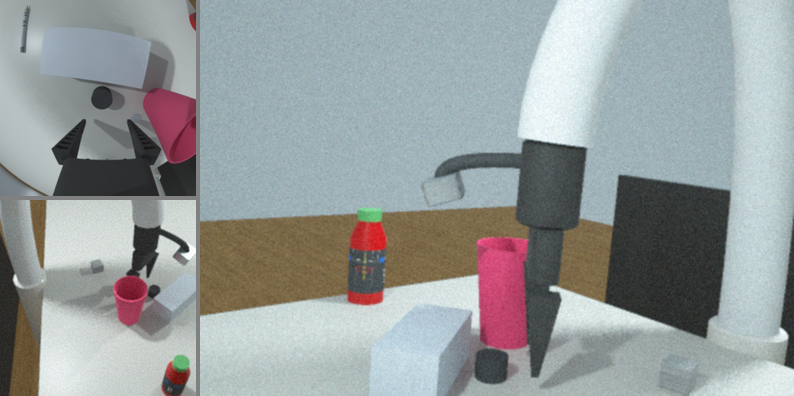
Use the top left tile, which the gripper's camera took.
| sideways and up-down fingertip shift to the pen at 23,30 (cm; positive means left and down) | [+15.2, -16.9] |
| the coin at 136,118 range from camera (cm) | 18.7 |
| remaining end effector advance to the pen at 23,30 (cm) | 0.9 |
